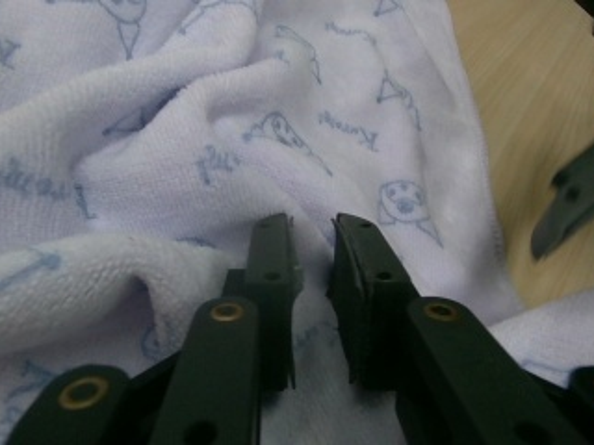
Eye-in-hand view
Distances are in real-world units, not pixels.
- how far between the spot at pixel (13, 101) and the spot at pixel (190, 254)
Roughly is fine.
- 6 centimetres
- What is the depth value of the spot at pixel (401, 292)? Roughly is fine.
- 7 centimetres
- please estimate depth for the spot at pixel (138, 394)
Roughly is fine.
- 6 centimetres
- What depth does the camera see the spot at pixel (312, 119) at? Roughly is fine.
- 14 centimetres
- please estimate depth for the spot at pixel (13, 101)
Roughly is fine.
- 9 centimetres
- Distance, the spot at pixel (138, 394) to the spot at pixel (401, 292)? Roughly is fine.
- 5 centimetres
- Range to the spot at pixel (190, 254)? Roughly is fine.
- 9 centimetres
- Is the spot at pixel (127, 89) in excess of 20 centimetres from the lens? Reply YES or NO.
- NO
